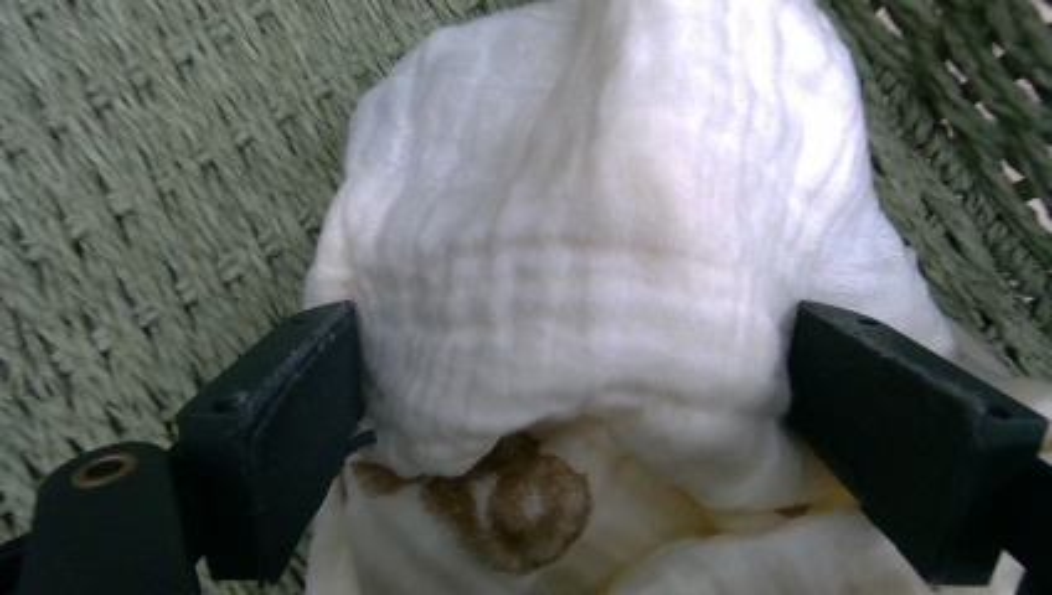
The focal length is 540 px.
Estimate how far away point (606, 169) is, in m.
0.081
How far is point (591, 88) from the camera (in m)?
0.085
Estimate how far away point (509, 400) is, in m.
0.083
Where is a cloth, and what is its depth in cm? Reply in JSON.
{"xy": [604, 202], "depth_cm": 8.1}
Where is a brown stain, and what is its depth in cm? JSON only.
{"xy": [512, 509], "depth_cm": 8.7}
